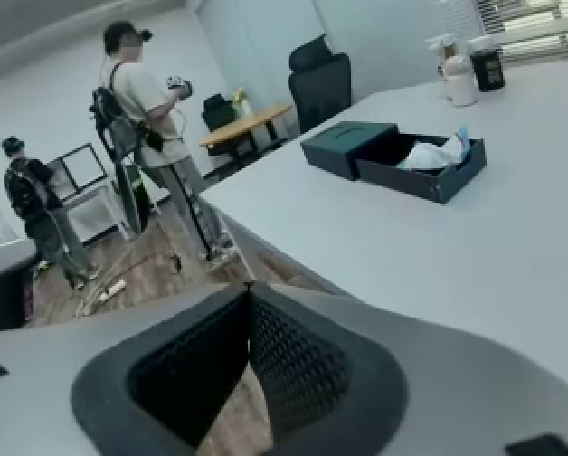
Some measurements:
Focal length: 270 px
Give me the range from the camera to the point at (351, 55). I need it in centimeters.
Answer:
174 cm.
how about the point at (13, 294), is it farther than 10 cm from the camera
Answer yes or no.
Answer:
Yes.
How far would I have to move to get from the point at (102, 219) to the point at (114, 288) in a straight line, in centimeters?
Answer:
170 cm.
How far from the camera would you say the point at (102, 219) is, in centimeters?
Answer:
321 cm.
